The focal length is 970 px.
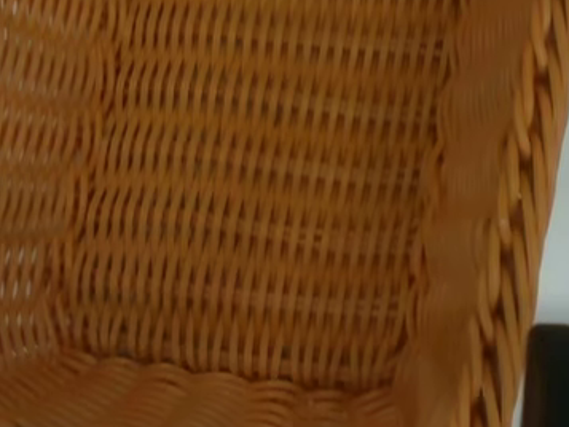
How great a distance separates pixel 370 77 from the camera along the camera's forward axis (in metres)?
0.351

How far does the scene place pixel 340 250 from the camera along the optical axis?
0.352 m

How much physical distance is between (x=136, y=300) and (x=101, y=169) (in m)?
0.049

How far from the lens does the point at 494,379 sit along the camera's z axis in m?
0.236

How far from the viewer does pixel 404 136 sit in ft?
1.143

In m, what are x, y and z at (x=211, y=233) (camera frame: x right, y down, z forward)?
(-0.027, 0.007, 0.362)

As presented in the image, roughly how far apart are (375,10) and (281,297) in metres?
0.110

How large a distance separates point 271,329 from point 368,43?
10.9 cm

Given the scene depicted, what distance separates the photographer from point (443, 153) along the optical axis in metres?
0.328

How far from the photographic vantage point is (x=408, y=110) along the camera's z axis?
34.6cm

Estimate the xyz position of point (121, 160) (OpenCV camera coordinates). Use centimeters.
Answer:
(-6.0, -2.0, 36.4)

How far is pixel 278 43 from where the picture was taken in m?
0.359

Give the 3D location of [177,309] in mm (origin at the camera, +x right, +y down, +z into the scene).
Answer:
(-38, 35, 359)

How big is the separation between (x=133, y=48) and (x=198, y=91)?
29mm

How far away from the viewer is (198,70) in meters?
0.366

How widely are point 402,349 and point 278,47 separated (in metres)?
0.119

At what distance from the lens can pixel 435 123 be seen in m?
0.339

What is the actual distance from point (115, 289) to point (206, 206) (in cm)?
4.4
